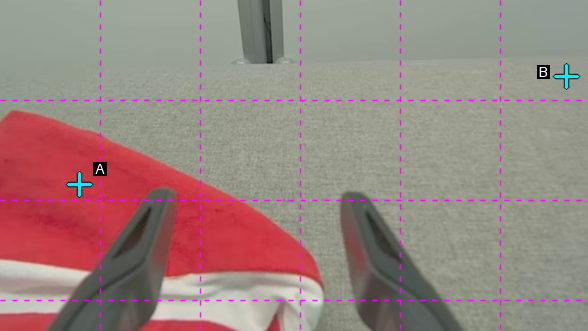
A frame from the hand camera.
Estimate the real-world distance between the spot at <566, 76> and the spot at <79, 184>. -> 33.4cm
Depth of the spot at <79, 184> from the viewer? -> 14.0cm
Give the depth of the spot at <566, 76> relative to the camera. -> 32.0cm
